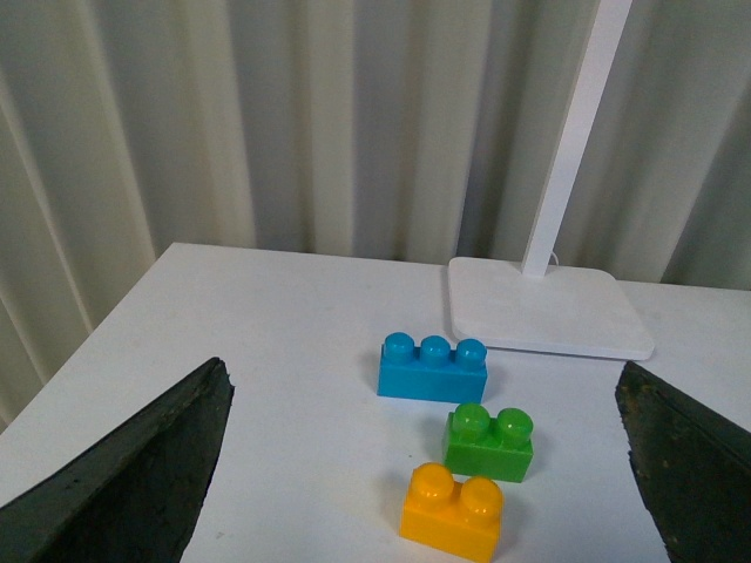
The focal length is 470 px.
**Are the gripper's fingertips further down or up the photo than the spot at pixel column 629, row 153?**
down

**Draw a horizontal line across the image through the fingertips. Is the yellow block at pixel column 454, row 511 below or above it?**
below

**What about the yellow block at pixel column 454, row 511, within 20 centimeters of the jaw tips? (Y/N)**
N

